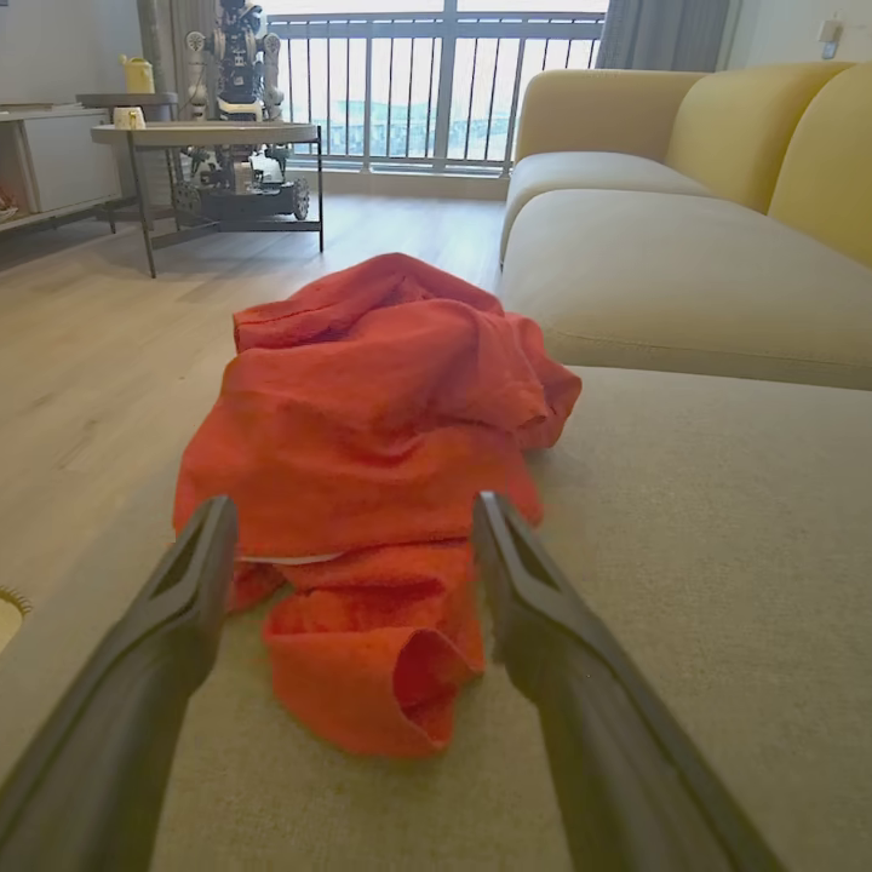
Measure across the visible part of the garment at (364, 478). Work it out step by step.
Physical span ≈ 20.5 cm
Opposite edges: (281, 703), (441, 270)
Span in pixels = √((441 − 281)² + (703 − 270)²) = 462 px
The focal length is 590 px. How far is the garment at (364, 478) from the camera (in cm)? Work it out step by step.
Distance = focal length × physical span ÷ span in pixels = 590 × 20.5 ÷ 462 = 26.2 cm
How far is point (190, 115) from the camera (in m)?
2.69
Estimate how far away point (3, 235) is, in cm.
263.9
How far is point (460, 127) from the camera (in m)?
3.62
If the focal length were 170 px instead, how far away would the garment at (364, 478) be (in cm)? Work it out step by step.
Distance = focal length × physical span ÷ span in pixels = 170 × 20.5 ÷ 462 = 7.5 cm
